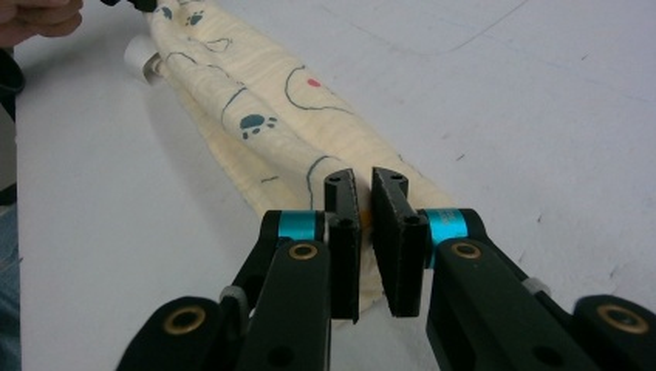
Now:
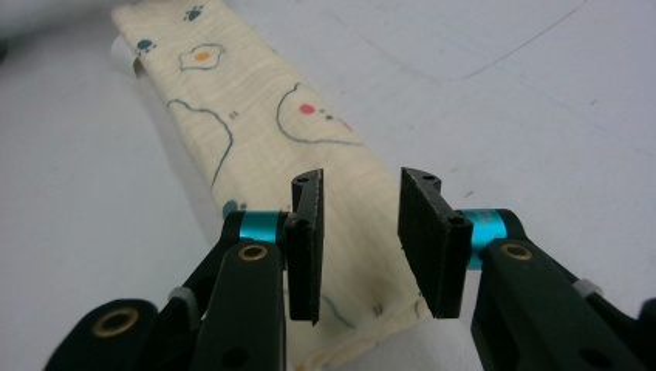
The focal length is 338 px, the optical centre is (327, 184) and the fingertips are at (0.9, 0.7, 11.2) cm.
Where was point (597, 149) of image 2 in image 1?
[589, 101]
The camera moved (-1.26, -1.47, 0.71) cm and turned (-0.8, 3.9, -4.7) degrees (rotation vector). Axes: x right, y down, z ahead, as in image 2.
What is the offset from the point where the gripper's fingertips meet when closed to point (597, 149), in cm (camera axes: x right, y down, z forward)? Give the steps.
Same point in image 1: (589, 101)
Lens distortion: small
Without the rotation = (589, 101) rotated by (0.8, -3.9, 4.7) degrees = (560, 120)
Disparity in x = 560 - 597 = -37 px
Pixels from centre = 560 - 327 = 233 px
Depth = (focal length * move right - pixels from centre * move ahead) / disparity = (338 * (-1.26) - 233 * 0.71) / (-37) = (-425.88 - 165.43) / (-37) = -591.31 / (-37) = 16.0 cm
Right of the camera ~ 13.0 cm
Down from the camera ~ -1.7 cm
From the fingertips = (right, down, depth) - fingertips = (13.0, -1.7, 16.0) - (0.9, 0.7, 11.2) = (12.1, -2.4, 4.8) cm
Between the fingers? no
